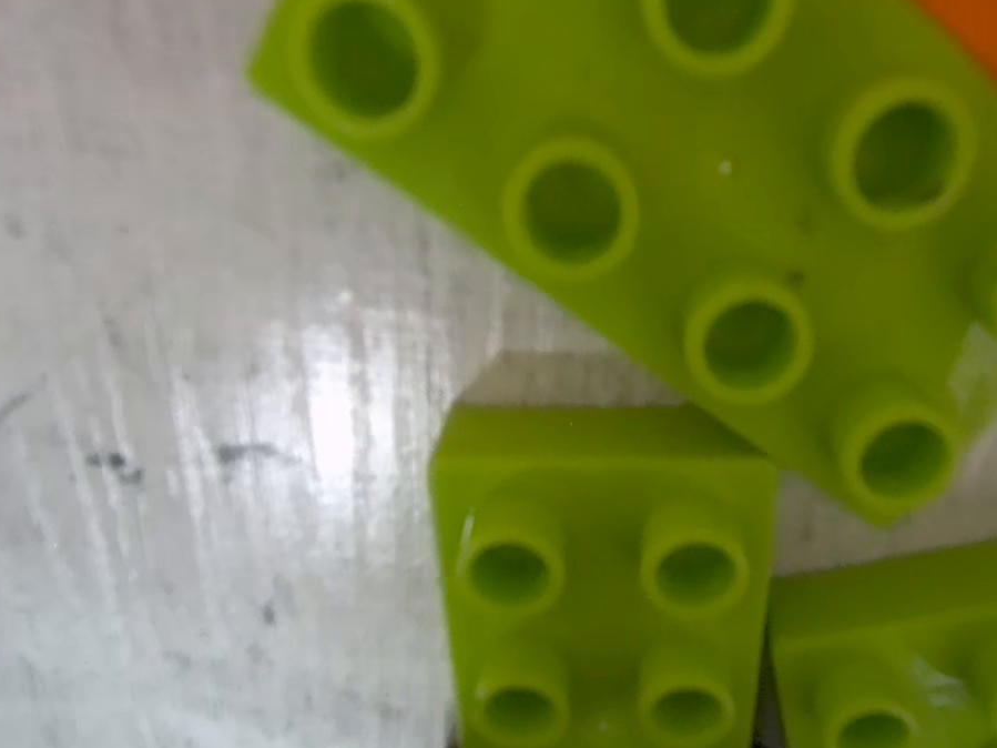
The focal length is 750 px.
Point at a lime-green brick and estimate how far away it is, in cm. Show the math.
Location: (608, 625)
Edges: (456, 676), (759, 676)
Size in pixels = 759 - 456 = 303 px
Actual size ≈ 3.2 cm
Distance from the camera = focal length · actual size / size in pixels = 750 · 3.2 / 303 = 7.9 cm
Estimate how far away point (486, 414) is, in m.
0.075
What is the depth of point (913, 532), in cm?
8.1
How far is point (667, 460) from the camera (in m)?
0.068
